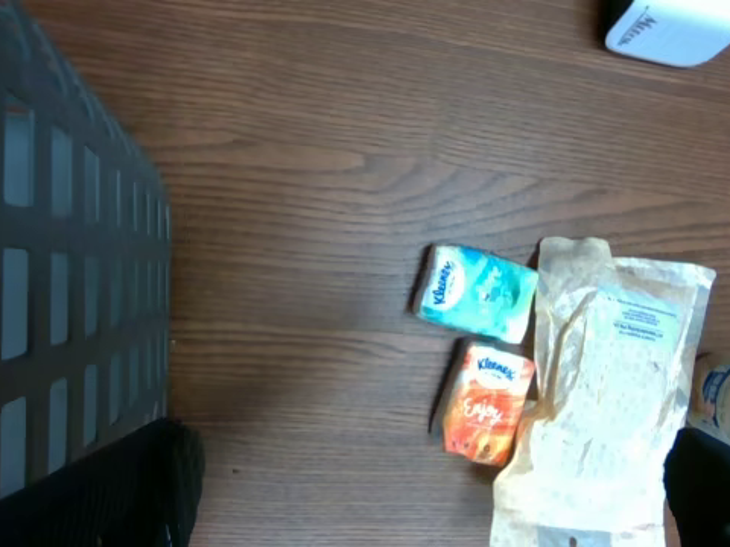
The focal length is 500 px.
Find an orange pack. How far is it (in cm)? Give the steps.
Pixel: (482, 403)
Edges: (465, 456), (501, 350)
Span in the image = sqrt((501 - 465)^2 + (456 - 350)^2) = 112 px
True span ≈ 7.6 cm
Distance from the camera = focal length * true span / span in the image = 500 * 7.6 / 112 = 33.9 cm
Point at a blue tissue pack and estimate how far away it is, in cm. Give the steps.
Pixel: (476, 290)
Edges: (422, 277), (530, 305)
Span in the image = sqrt((530 - 422)^2 + (305 - 277)^2) = 112 px
True span ≈ 7.5 cm
Distance from the camera = focal length * true span / span in the image = 500 * 7.5 / 112 = 33.5 cm
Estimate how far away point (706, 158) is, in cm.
39.7
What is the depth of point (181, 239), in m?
0.318
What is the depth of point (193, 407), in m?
0.320
